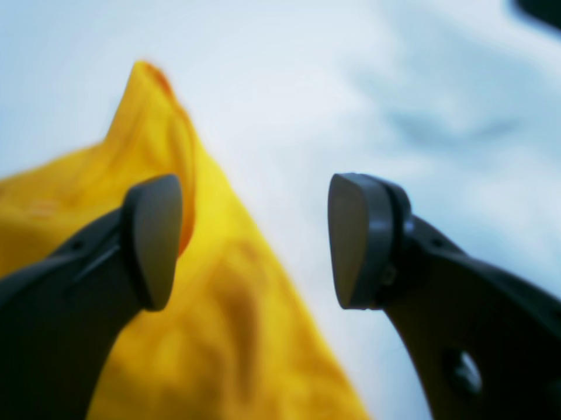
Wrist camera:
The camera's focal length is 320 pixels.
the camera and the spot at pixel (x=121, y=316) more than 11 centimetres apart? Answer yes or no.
No

